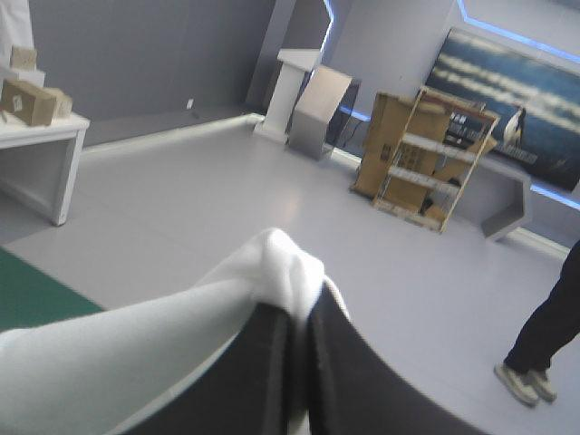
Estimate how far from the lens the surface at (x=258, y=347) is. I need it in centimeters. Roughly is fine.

~9 centimeters

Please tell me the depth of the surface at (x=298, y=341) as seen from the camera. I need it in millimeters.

~102 millimeters

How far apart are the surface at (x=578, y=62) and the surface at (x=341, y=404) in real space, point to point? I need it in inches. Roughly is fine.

~213 inches

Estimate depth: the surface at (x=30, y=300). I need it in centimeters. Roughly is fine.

~85 centimeters

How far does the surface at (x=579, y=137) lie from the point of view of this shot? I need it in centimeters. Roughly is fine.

~462 centimeters

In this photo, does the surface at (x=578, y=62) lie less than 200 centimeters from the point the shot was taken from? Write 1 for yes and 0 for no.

0

